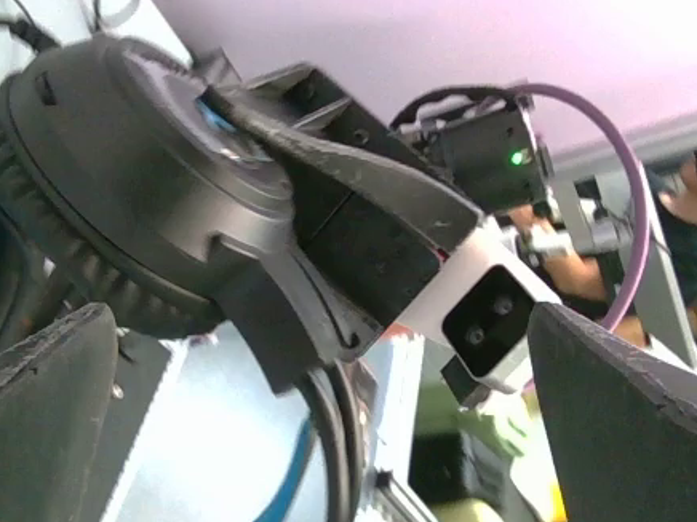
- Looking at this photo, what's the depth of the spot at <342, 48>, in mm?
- 796 mm.
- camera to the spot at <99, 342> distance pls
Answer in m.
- About 0.133 m.
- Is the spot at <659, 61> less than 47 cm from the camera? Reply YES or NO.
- NO
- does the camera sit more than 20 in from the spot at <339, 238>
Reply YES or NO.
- NO
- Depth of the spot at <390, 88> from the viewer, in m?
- The spot at <390, 88> sits about 0.820 m away.
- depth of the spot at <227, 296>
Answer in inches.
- About 7.8 in.
